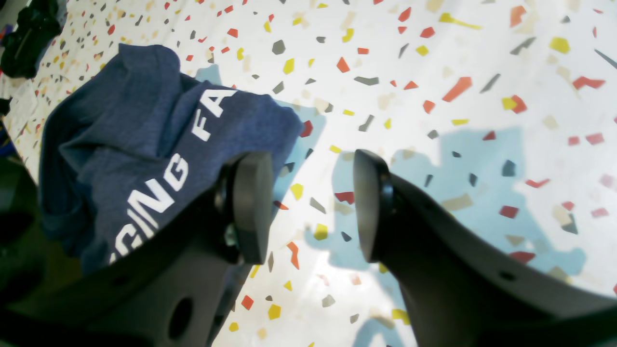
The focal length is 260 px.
Operator: I'd like the distance from the camera to point (333, 120). Report lengths in centimeters. Answer in JSON.
Robot: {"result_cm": 20.5}
Operator: I'd like the distance from the camera to point (449, 228). Report lengths in centimeters. Answer in JSON.
Robot: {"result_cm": 6.8}
Operator: I'd like the distance from the camera to point (281, 22). Report lengths in centimeters. Answer in JSON.
Robot: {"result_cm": 23.9}
Operator: I'd like the distance from the camera to point (283, 97). Report lengths in centimeters. Answer in JSON.
Robot: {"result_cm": 22.3}
